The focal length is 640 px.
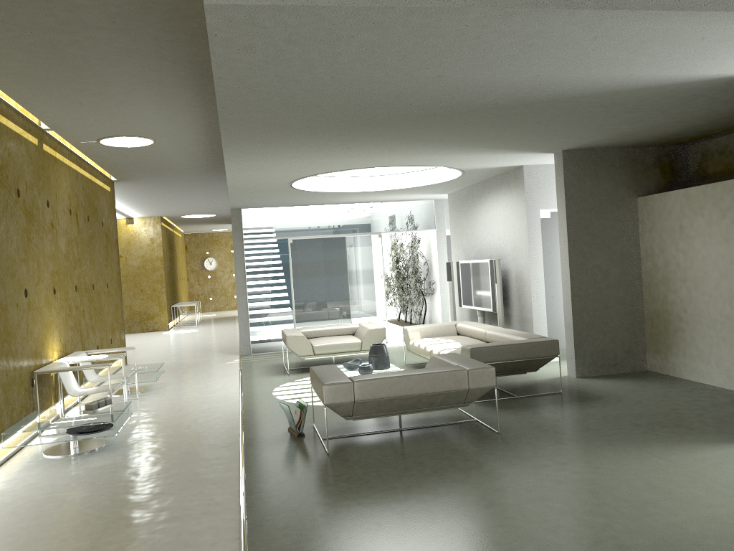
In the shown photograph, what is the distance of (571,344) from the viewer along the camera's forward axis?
759 centimetres

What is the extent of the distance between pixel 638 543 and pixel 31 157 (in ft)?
21.9

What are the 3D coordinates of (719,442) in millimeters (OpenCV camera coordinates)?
(2645, 1251, 4772)

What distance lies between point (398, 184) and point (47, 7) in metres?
6.61

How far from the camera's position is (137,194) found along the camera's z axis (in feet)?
43.9

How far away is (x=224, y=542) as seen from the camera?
358cm

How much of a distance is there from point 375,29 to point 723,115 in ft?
14.4

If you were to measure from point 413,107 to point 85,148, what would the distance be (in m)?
5.44

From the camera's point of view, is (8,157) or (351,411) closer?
(351,411)

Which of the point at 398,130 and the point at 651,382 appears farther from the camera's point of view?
the point at 651,382

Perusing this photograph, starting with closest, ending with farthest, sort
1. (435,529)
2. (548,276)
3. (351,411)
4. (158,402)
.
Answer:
1. (435,529)
2. (351,411)
3. (158,402)
4. (548,276)

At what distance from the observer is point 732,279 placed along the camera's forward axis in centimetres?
630

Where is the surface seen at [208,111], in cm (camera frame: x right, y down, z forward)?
(-174, -180, 698)

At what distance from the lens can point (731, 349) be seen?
20.9 feet

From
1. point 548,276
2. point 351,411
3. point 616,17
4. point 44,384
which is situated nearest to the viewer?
point 616,17

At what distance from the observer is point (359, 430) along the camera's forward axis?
583 cm

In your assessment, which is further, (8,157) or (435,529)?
(8,157)

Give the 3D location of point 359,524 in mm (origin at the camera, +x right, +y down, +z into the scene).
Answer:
(-44, 1448, 3706)

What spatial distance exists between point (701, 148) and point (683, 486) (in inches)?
199

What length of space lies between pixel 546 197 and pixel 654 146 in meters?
1.49

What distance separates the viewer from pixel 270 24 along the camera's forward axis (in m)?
3.09

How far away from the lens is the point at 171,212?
17502 millimetres

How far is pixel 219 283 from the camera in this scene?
86.4ft
